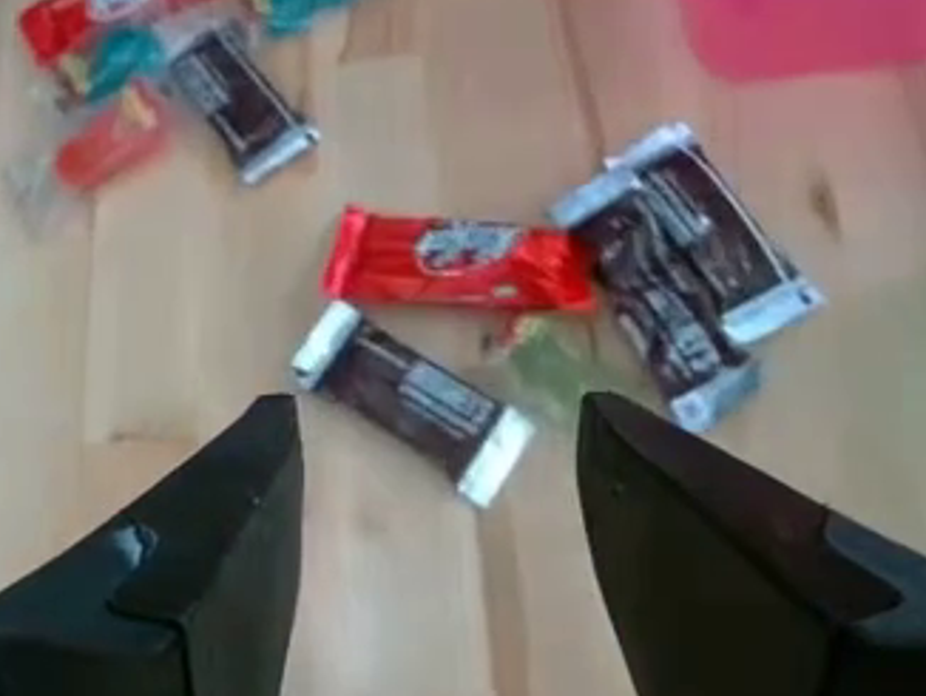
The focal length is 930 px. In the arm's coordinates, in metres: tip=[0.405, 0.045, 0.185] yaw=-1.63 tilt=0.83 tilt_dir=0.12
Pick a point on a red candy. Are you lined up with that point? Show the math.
Red candy: pixel (464, 262)
Spot straight below the gripper: (532, 618)
Gap right in the image: about -0.013 m
Gap up in the image: about 0.107 m
Image right, in the arm's axes = (cos(yaw), sin(yaw)) = (cos(-1.63), sin(-1.63)) = (-0.059, -0.998)
Image up, in the arm's axes = (-sin(yaw), cos(yaw)) = (0.998, -0.059)
Move = gap right * image right + gap up * image up = -0.013 * (-0.059, -0.998) + 0.107 * (0.998, -0.059) = (0.108, 0.007) m
Goal = tip + move = (0.405, 0.045) + (0.108, 0.007) = (0.513, 0.052) m
Distance to move = sqrt(0.108^2 + 0.007^2) = 0.108 m
Lined up (within 0.02 m)? 0.108 >= 0.02, so no
